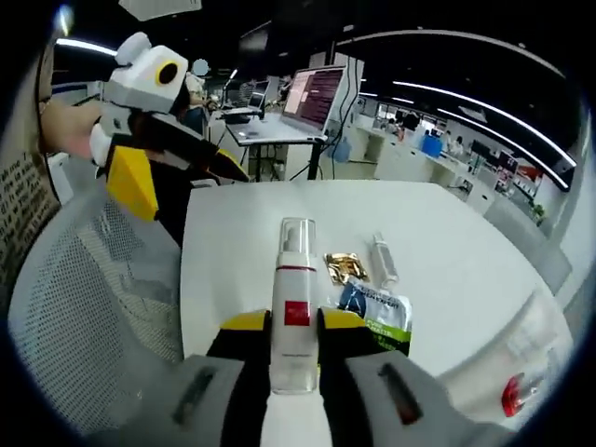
Straight-line distance, the white table located at [233, 243] to the white foam bottle located at [295, 298]: 9.4 in.
The range from the camera to the gold packet located at [345, 267] is 12.1 in.
The white table located at [233, 243] lies at roughly 12.7 in from the camera.
The spot at [411, 119] sits 113.5 in from the camera.
The spot at [410, 143] lies at roughly 91.9 in from the camera.
From the viewpoint of this photo, the white foam bottle located at [295, 298] is 4.3 in away.
